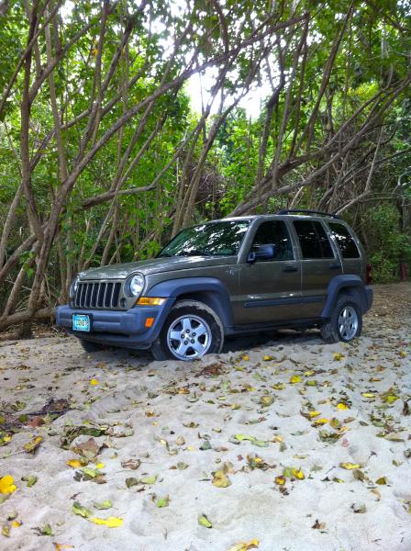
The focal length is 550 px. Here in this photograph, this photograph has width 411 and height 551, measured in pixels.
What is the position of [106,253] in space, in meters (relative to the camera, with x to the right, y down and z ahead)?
(-1.88, -0.43, 10.38)

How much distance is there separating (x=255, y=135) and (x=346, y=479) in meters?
10.1

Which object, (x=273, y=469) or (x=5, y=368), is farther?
(x=5, y=368)

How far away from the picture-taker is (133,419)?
429 centimetres

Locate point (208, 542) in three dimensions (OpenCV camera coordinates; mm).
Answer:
(15, 1249, 2555)

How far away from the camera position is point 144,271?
5.85 meters

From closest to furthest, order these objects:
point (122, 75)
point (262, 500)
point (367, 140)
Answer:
point (262, 500)
point (122, 75)
point (367, 140)

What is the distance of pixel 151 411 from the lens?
14.5 feet

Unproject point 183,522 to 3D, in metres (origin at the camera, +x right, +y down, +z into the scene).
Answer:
(-0.11, 1.24, 2.74)

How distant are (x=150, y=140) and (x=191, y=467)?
7.10 m

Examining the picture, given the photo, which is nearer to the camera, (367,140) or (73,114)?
(73,114)

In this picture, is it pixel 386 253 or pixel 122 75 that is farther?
pixel 386 253

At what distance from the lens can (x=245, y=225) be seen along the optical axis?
6766mm

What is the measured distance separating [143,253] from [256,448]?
7.25 metres

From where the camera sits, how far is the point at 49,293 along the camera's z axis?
10.8m

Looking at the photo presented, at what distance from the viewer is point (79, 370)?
6.09 metres

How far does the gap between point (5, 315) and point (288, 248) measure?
4.74 metres

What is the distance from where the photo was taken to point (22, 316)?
28.7ft

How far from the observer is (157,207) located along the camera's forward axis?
9898 mm

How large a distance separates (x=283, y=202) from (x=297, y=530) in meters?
16.4

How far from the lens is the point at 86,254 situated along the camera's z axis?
10648 millimetres

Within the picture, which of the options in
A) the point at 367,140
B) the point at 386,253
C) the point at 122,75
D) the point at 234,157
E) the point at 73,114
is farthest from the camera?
the point at 386,253

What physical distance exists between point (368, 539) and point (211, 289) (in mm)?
3780
